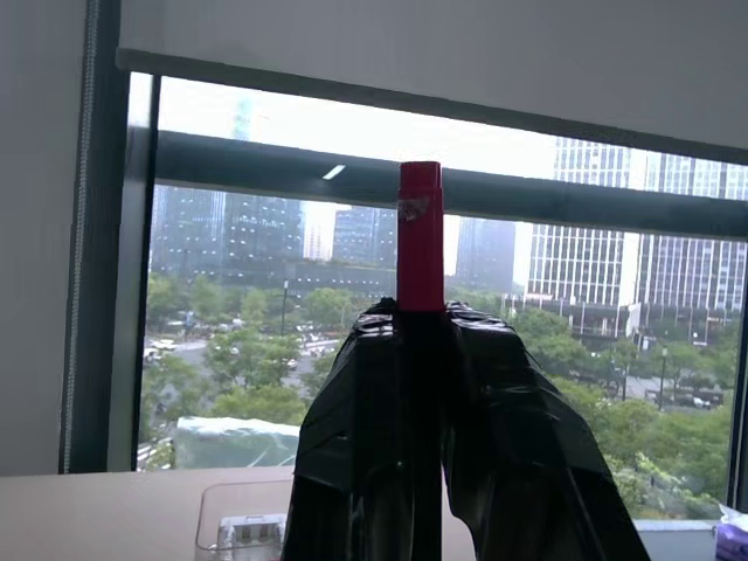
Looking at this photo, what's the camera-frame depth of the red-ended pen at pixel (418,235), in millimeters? 91 mm
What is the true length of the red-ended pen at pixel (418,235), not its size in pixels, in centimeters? 3.0 cm
